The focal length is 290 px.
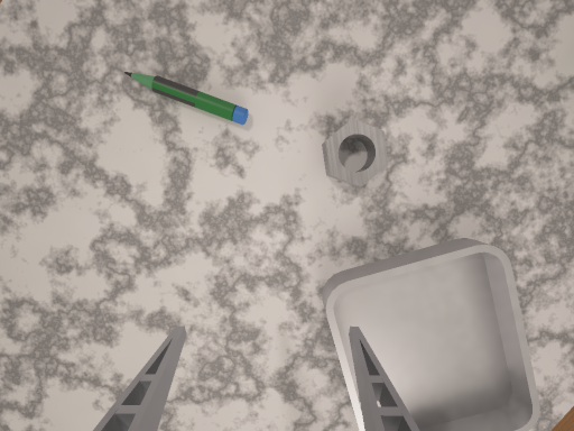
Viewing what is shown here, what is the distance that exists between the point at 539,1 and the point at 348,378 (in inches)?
11.48

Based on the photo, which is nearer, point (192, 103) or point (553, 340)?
point (192, 103)

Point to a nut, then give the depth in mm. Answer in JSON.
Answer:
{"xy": [371, 146], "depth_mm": 198}

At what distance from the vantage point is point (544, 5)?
0.201m

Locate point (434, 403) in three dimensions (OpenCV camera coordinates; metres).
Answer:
(0.117, 0.148, 0.233)

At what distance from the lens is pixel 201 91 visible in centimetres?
20.7

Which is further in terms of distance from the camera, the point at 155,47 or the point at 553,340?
the point at 553,340

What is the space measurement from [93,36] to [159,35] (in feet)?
0.150

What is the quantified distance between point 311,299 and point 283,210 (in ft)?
0.235

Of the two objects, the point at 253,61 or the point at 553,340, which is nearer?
the point at 253,61

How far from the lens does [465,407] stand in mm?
233

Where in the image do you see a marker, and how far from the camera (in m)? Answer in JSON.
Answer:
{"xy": [193, 98], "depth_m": 0.197}

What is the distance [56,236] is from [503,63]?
34.6 centimetres

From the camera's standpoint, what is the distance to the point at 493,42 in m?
0.203

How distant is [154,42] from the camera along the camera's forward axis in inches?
8.00

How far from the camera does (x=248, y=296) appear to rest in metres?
0.225

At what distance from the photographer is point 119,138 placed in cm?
21.1

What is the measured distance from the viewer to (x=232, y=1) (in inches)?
7.88

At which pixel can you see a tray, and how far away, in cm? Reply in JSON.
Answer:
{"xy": [441, 336], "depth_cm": 22.6}

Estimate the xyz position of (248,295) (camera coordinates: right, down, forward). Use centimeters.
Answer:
(-3.0, 6.1, 22.5)
